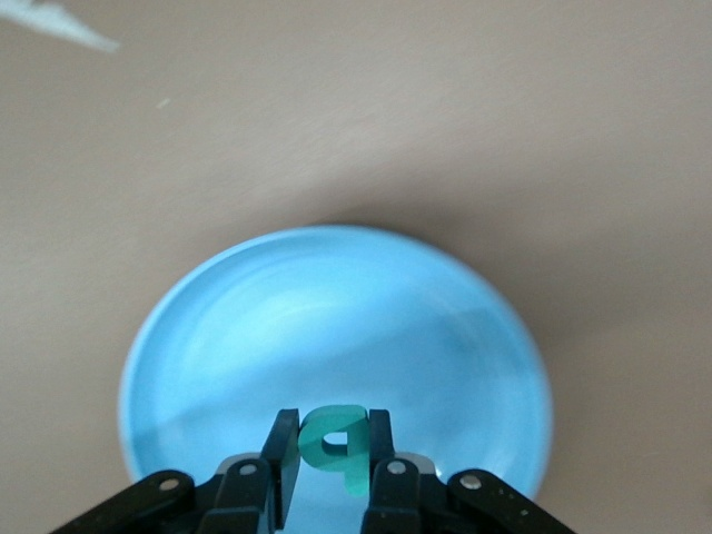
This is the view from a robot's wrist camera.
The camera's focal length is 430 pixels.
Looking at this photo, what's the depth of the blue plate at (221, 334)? 8.1 inches
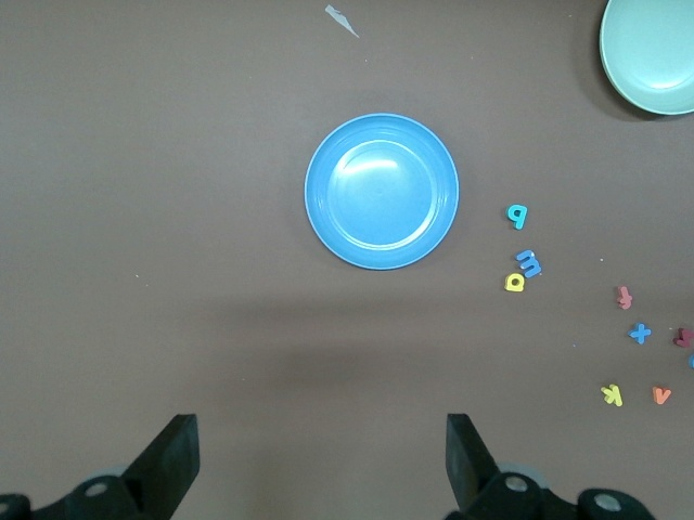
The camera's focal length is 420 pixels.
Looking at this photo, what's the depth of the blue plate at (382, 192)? 21.7 inches
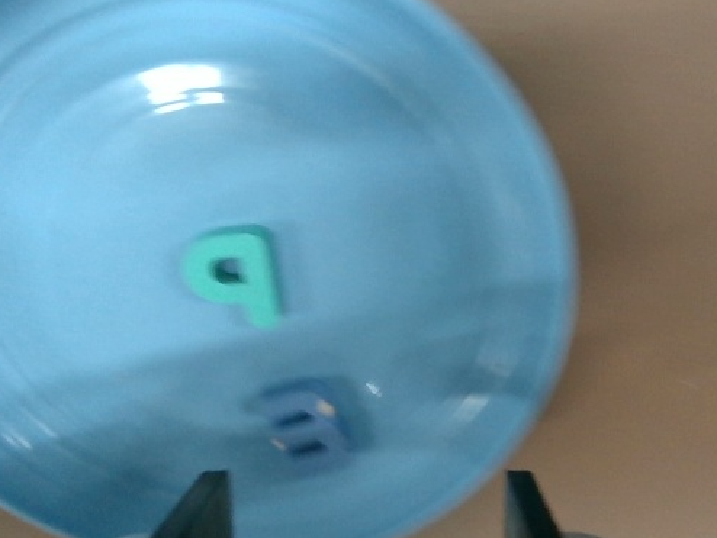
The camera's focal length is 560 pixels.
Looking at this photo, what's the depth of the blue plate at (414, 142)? 6.0 inches
